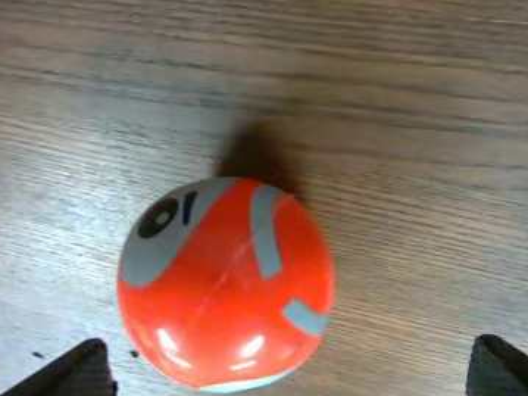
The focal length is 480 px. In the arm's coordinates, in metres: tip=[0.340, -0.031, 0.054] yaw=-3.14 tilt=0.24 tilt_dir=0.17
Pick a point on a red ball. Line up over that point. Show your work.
Red ball: pixel (227, 261)
Spot straight below the gripper: (321, 265)
Gap right in the picture ≈ -0.020 m
Gap up in the picture ≈ 0.007 m
Picture right, in the arm's axes = (cos(yaw), sin(yaw)) = (cos(-3.14), sin(-3.14)) = (-1.000, -0.002)
Picture up, in the arm's axes = (-sin(yaw), cos(yaw)) = (0.002, -1.000)
Move = gap right × picture right + gap up × picture up = -0.020 × (-1.000, -0.002) + 0.007 × (0.002, -1.000) = (0.020, -0.007) m
Target = tip + move = (0.340, -0.031) + (0.020, -0.007) = (0.360, -0.038) m
Length of the move = √(0.020² + (-0.007)²) = 0.021 m
Already lined up (within 0.02 m)? 0.021 ≥ 0.02, so no
